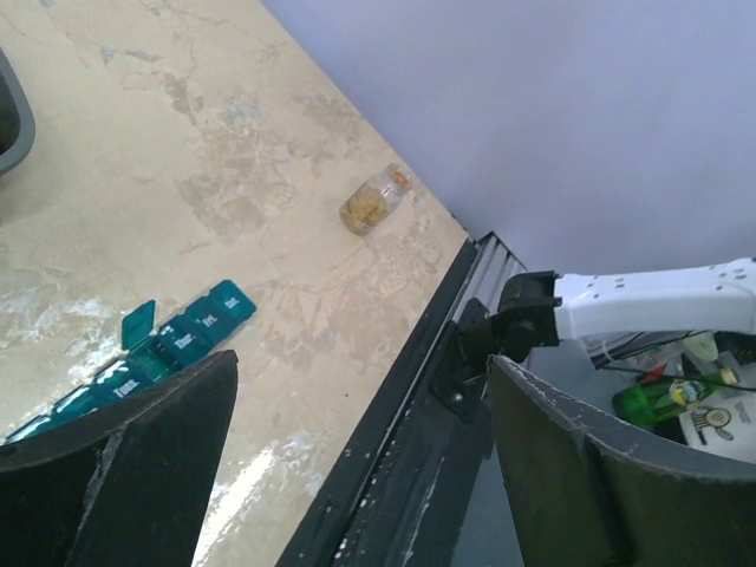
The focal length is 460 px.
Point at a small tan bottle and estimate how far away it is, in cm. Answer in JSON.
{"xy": [376, 200], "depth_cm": 56.3}
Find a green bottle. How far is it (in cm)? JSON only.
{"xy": [657, 401], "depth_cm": 76.0}
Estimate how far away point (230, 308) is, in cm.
40.1
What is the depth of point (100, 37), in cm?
48.3
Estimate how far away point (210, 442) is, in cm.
12.5
